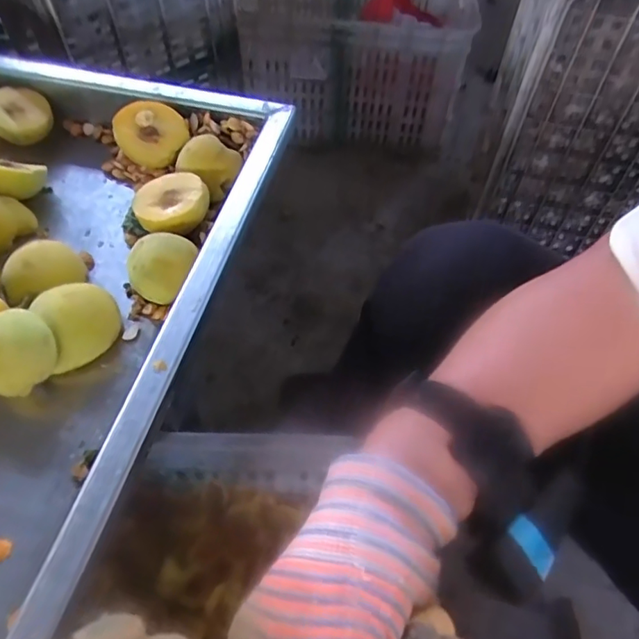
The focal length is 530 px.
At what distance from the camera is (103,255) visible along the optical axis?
1.479ft

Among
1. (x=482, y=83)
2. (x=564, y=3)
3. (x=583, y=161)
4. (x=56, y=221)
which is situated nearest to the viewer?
(x=56, y=221)

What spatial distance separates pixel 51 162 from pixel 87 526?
1.250 ft

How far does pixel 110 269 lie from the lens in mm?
445

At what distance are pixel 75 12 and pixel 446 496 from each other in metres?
0.744

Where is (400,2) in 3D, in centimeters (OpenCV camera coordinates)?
(15.5, -60.6, 98.7)

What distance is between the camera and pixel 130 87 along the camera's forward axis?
1.659 feet

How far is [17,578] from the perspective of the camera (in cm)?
30.7

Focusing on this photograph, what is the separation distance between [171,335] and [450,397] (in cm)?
18.4

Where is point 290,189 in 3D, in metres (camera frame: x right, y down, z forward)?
(-0.054, -0.248, 0.993)

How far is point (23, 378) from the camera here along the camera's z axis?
35.0 cm

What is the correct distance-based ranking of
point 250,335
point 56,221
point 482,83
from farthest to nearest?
point 482,83 → point 250,335 → point 56,221

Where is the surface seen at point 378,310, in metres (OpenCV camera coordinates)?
(0.051, -0.008, 0.450)

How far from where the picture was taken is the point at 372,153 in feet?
3.568

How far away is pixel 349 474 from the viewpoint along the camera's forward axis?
0.246 m

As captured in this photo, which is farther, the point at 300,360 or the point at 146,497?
the point at 300,360

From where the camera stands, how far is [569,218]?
28.76 inches

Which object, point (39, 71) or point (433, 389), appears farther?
point (39, 71)

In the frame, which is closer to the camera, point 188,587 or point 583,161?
point 188,587

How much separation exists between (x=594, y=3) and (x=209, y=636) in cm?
69.7

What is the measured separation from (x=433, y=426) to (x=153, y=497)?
0.375 metres

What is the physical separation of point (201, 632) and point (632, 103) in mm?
696

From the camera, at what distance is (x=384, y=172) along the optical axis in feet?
3.639
